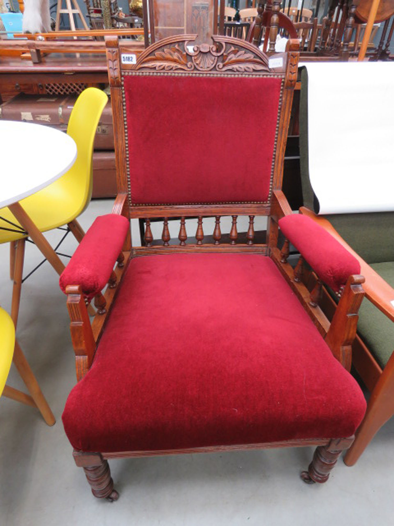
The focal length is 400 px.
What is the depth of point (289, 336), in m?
0.86
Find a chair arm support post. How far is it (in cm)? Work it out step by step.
Location: (346, 320)
Opposite edges: (337, 359), (355, 275)
Apparent size = √((355 − 337)² + (359 − 275)²) = 86 px
Actual size ≈ 17.7 cm
Depth = focal length × actual size ÷ apparent size = 400 × 17.7 ÷ 86 = 82.3 cm
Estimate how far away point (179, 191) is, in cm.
112.9
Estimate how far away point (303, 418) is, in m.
0.77
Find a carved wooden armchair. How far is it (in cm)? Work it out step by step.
Location: (199, 294)
Opposite edges: (192, 35), (211, 448)
Apparent size = √((211 − 192)² + (448 − 35)²) = 413 px
Actual size ≈ 95.2 cm
Depth = focal length × actual size ÷ apparent size = 400 × 95.2 ÷ 413 = 92.2 cm
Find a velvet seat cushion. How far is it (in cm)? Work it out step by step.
Location: (209, 363)
Opposite edges: (92, 367), (335, 360)
Apparent size = √((335 − 92)² + (367 − 360)²) = 243 px
Actual size ≈ 48.7 cm
Depth = focal length × actual size ÷ apparent size = 400 × 48.7 ÷ 243 = 80.2 cm
